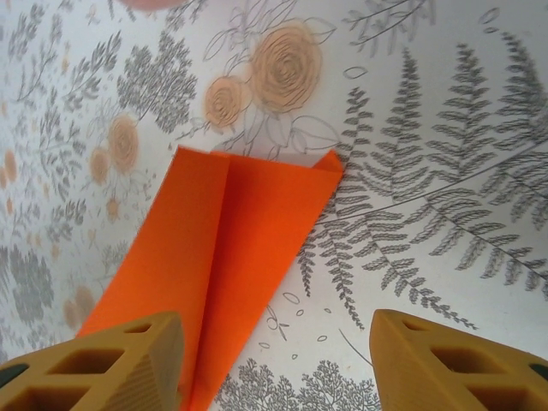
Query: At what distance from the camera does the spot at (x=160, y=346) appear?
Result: About 0.078 m.
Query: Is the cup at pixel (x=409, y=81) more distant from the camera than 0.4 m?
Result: Cup not visible.
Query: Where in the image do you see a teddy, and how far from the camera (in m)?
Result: Teddy not found.
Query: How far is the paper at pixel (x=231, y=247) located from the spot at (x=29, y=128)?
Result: About 0.316 m.
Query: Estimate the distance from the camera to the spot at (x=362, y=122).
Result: About 0.135 m.
